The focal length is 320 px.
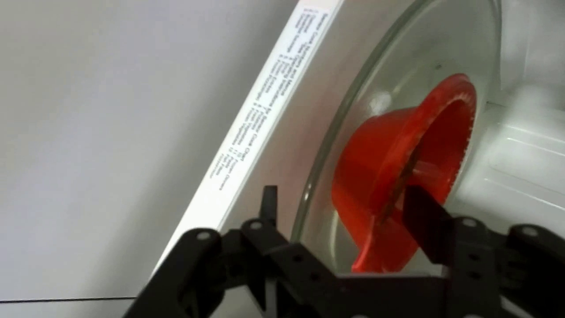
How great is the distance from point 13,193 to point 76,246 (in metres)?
0.048

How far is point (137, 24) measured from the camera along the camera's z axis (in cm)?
16.5

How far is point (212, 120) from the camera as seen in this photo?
8.70 inches

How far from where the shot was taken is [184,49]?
0.617 ft

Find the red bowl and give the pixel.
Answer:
(388, 155)

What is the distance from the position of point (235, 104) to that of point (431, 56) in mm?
160

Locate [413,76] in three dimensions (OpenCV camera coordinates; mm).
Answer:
(100, -66, 252)

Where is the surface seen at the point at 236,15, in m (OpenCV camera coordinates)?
(-0.030, -0.091, 0.203)

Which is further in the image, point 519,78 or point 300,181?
point 519,78

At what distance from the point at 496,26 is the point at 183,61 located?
0.322 meters

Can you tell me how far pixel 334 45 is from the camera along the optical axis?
0.192 m

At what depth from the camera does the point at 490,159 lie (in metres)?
0.513

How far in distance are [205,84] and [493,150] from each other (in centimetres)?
48.8

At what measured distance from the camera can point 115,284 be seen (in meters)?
0.218

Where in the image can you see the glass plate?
(423, 58)

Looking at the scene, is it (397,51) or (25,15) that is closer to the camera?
(25,15)

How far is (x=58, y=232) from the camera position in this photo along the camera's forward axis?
17.8 centimetres

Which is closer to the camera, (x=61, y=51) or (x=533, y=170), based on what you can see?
(x=61, y=51)

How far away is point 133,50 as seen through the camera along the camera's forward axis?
0.169m
